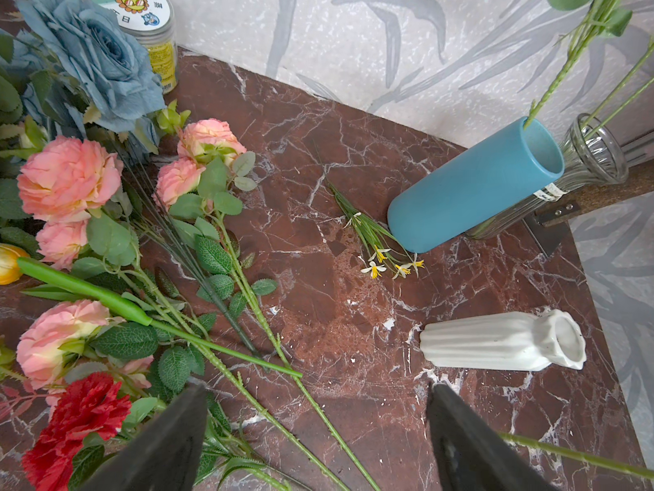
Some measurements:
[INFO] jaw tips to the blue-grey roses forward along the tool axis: 19.3 cm
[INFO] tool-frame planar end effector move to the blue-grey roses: left 17.4 cm and up 11.5 cm
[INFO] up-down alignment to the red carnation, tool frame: down 9.0 cm
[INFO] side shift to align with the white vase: right 20.2 cm
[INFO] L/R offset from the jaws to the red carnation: left 15.9 cm
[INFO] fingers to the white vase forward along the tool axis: 16.2 cm
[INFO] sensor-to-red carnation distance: 18.6 cm
